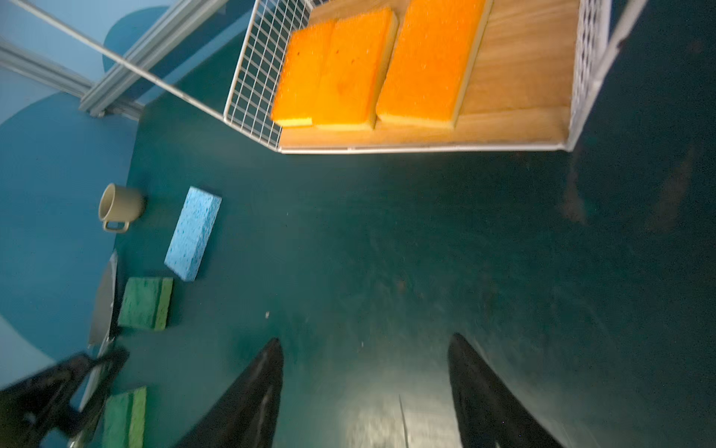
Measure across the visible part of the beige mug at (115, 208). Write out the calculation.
Actual size ≈ 8.2 cm
Edges: (99, 204), (140, 215)
Apparent size = √((140 − 99)² + (215 − 204)²) = 42 px
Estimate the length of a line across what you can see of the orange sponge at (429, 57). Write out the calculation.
Actual size ≈ 7.3 cm
Edges: (395, 47), (471, 70)
Apparent size = √((471 − 395)² + (70 − 47)²) = 79 px
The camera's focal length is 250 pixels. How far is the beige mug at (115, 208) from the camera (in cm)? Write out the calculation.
Distance from the camera = focal length × actual size ÷ apparent size = 250 × 8.2 ÷ 42 = 48.8 cm
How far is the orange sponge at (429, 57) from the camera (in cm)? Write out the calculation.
Distance from the camera = focal length × actual size ÷ apparent size = 250 × 7.3 ÷ 79 = 23.1 cm
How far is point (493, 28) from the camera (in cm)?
21.8
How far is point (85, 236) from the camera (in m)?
0.553
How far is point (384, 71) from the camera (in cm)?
24.9
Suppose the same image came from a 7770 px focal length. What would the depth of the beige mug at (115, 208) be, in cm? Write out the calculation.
Distance from the camera = focal length × actual size ÷ apparent size = 7770 × 8.2 ÷ 42 = 1517.0 cm
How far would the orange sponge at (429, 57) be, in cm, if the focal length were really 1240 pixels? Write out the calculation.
Distance from the camera = focal length × actual size ÷ apparent size = 1240 × 7.3 ÷ 79 = 114.6 cm
